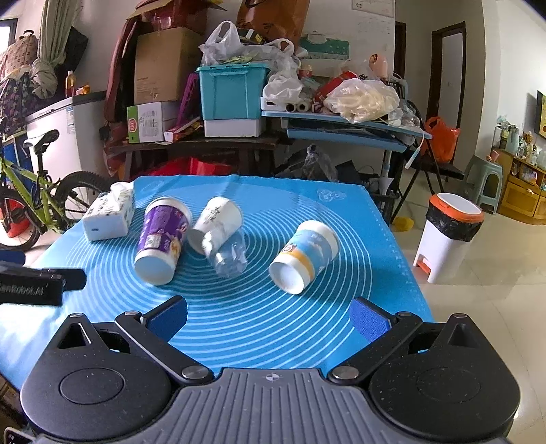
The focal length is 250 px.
> Tell me which of point 406,316 and point 95,243 is more distant from the lens.
point 95,243
> How far is point 440,78 away from point 297,259? Answer in meters.
3.926
> What's the distance between point 202,64 and point 406,316? Answer in meters.
1.345
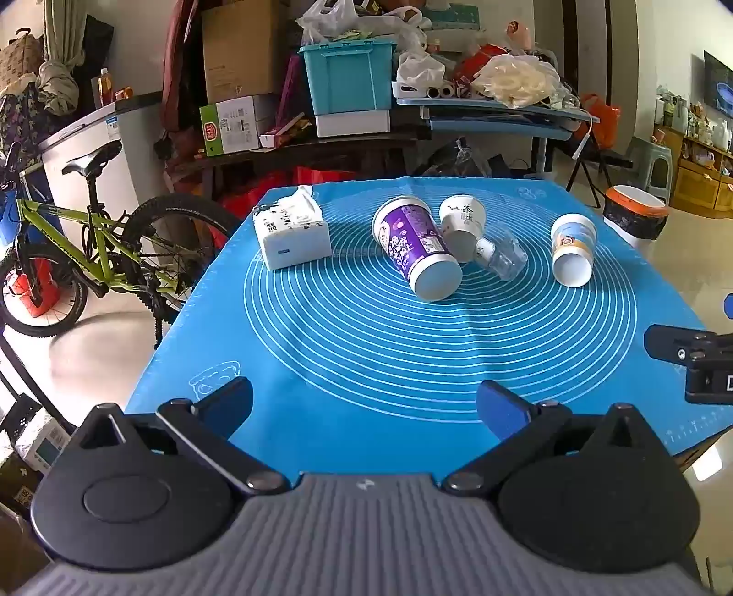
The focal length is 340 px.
> Tell me which of point 105,397 and point 568,61 is more distant from the lens.
point 568,61
> How far is point 519,284 away from point 105,397? Answer in meters.
1.234
> What's the distance between point 626,102 and point 124,141? Answer in meters.
3.371
